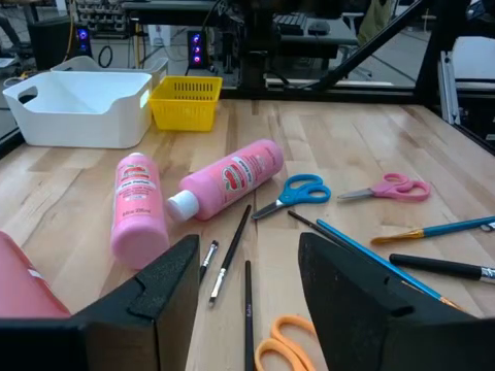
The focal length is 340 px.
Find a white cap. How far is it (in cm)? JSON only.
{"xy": [182, 202], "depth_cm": 32.7}
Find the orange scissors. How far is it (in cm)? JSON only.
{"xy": [277, 344], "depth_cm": 23.3}
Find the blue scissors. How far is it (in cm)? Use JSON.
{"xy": [296, 195], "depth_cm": 39.3}
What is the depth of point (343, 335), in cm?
7.6
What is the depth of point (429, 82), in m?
0.679
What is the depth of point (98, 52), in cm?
462.5
